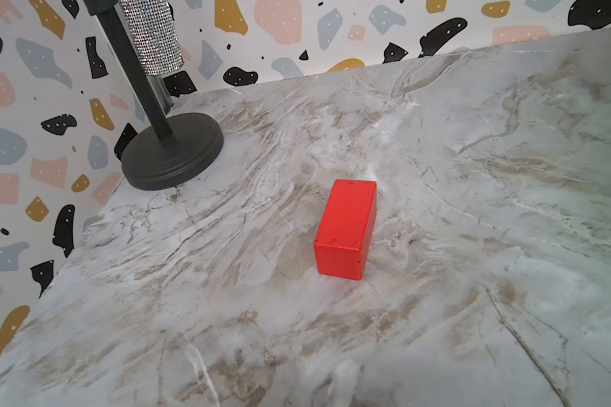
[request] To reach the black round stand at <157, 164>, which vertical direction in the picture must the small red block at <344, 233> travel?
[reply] up
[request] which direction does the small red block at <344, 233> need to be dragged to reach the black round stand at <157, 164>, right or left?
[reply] left
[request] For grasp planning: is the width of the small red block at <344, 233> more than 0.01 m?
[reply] yes
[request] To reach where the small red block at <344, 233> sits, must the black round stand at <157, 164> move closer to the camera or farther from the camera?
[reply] closer
